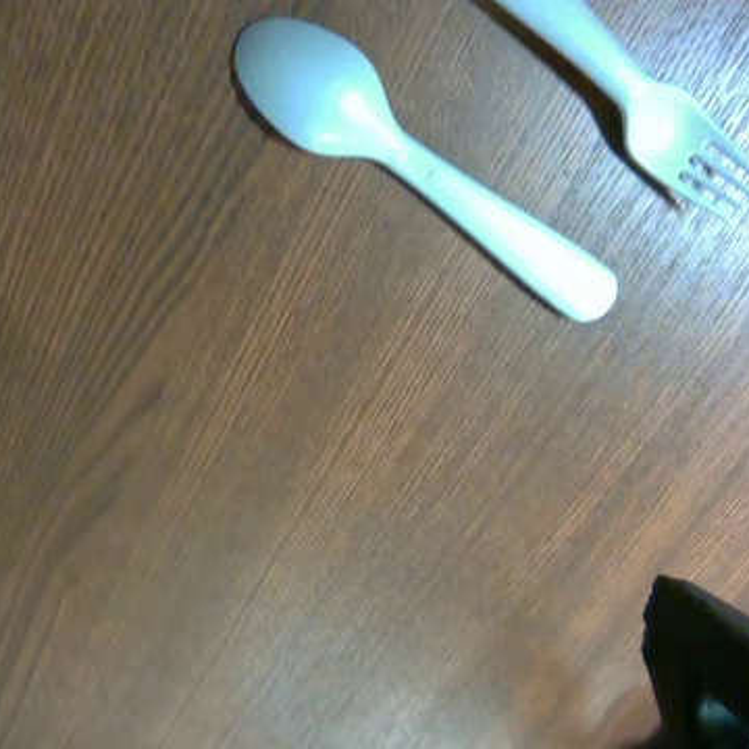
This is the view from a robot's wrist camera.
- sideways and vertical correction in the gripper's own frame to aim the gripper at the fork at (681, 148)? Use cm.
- 13.3cm to the right, then 4.6cm up
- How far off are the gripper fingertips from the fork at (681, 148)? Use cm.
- 21.8cm
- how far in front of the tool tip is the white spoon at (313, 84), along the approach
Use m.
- 0.156m
